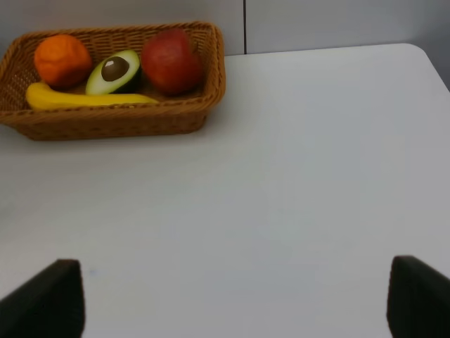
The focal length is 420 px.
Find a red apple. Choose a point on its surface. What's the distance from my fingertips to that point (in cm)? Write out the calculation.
Where the fingertips would meet: pixel (240, 280), depth ≈ 12.0 cm
Red apple: pixel (171, 63), depth ≈ 53.2 cm
Forward = object depth - fingertip depth = 53.2 - 12.0 = 41.2 cm
Right of the fingertips ≈ -7.1 cm
Down from the fingertips ≈ -16.5 cm
Straight-line distance = sqrt(forward^2 + right^2 + down^2) = sqrt(41.2^2 + (-7.1)^2 + (-16.5)^2) = 44.9 cm
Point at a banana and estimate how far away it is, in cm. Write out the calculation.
Pixel: (43, 98)
Edge pixels: (26, 96), (145, 96)
Apparent size = 145 - 26 = 119 px
True size ≈ 15.8 cm
Distance from the camera = focal length * true size / apparent size = 420 * 15.8 / 119 = 55.8 cm
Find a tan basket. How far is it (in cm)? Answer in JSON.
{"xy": [180, 114], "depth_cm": 48.6}
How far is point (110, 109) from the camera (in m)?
0.482
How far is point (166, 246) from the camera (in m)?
0.430
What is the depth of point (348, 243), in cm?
42.1
